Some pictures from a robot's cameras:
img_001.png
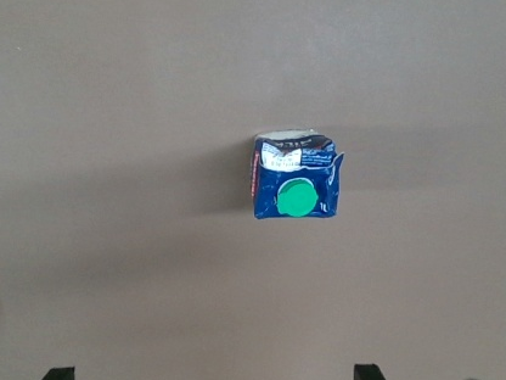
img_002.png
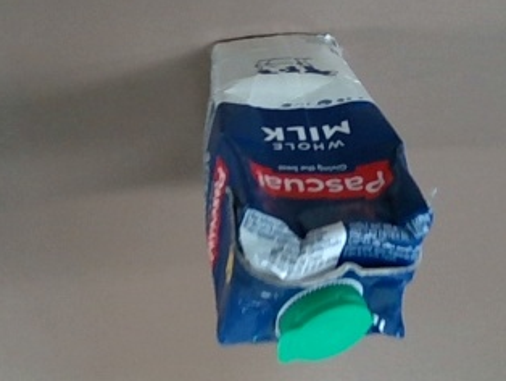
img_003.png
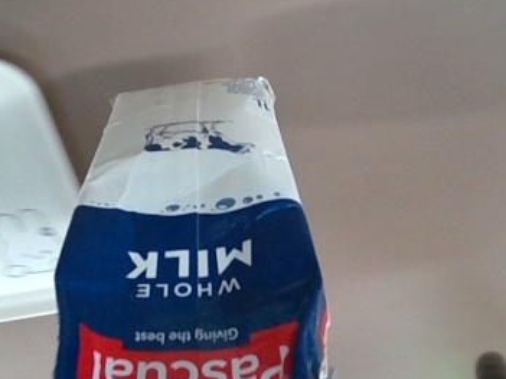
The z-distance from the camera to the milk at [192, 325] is 13.1 cm.
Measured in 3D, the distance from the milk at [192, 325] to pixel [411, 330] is 42.5 cm.
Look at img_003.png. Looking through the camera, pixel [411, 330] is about 51.2 cm away.
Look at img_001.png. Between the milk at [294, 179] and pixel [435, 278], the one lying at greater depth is pixel [435, 278].
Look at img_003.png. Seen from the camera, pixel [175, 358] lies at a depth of 12.5 cm.
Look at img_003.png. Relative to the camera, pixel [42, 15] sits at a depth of 34.3 cm.
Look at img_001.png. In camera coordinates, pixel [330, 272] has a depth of 61.5 cm.
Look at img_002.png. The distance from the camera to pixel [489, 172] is 42.4 cm.
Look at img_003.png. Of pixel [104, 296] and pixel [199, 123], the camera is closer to pixel [104, 296].
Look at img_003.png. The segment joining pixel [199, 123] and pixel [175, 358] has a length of 10.7 cm.
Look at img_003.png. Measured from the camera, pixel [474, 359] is 53.9 cm away.
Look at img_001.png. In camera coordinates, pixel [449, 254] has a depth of 61.0 cm.
